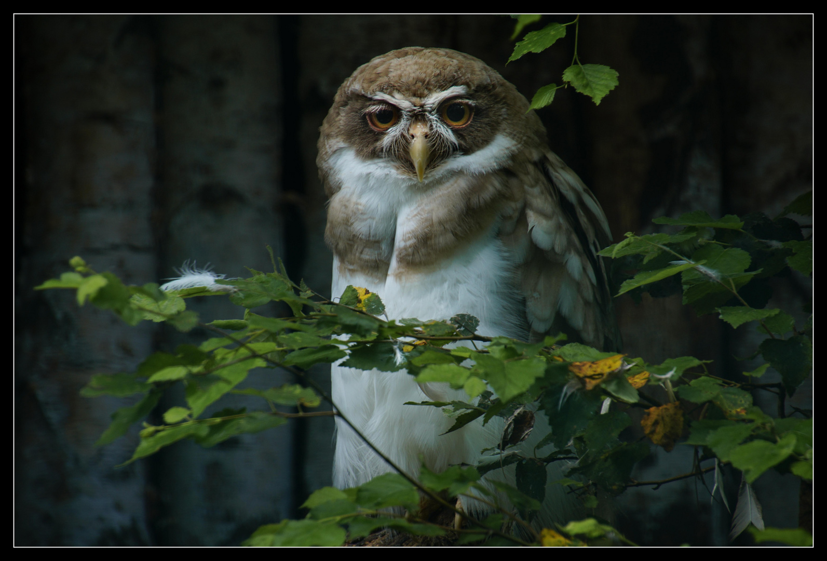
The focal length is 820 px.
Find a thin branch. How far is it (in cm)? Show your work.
Location: (365, 439)
Edges: (199, 325), (528, 544)
Size in the image = sqrt((528 - 199)^2 + (544 - 325)^2) = 395 px
True size: about 31.6 cm
Depth = focal length * true size / size in the image = 820 * 31.6 / 395 = 65.6 cm
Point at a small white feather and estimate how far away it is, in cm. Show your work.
Location: (196, 279)
Edges: (168, 279), (234, 287)
Size in the image = sqrt((234 - 168)^2 + (287 - 279)^2) = 66 px
True size: about 6.5 cm
Depth = focal length * true size / size in the image = 820 * 6.5 / 66 = 80.8 cm
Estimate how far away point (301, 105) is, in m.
1.123
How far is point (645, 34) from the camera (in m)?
1.028
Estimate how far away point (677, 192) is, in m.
1.068
